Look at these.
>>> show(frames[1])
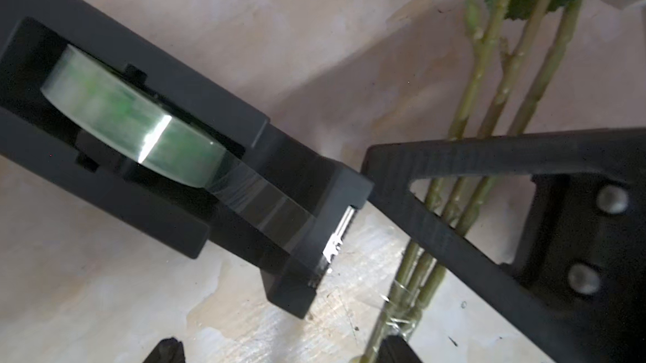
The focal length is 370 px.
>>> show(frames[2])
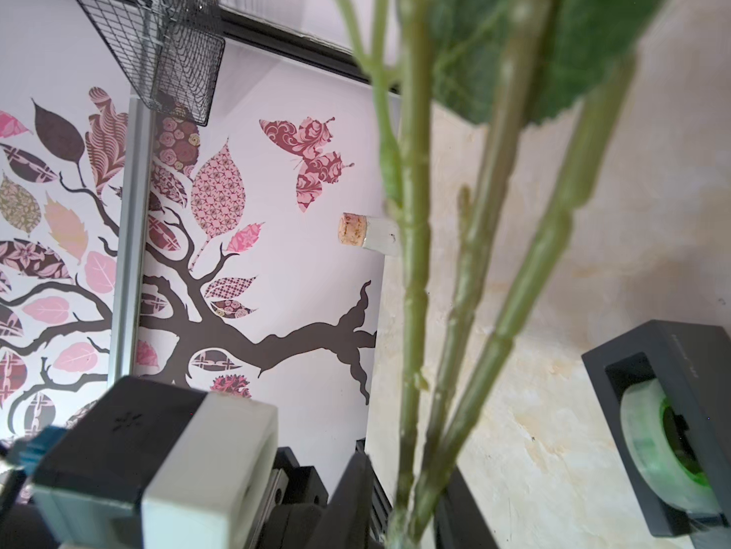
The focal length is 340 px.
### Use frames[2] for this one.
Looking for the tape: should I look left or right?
right

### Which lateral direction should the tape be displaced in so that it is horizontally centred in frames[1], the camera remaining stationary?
right

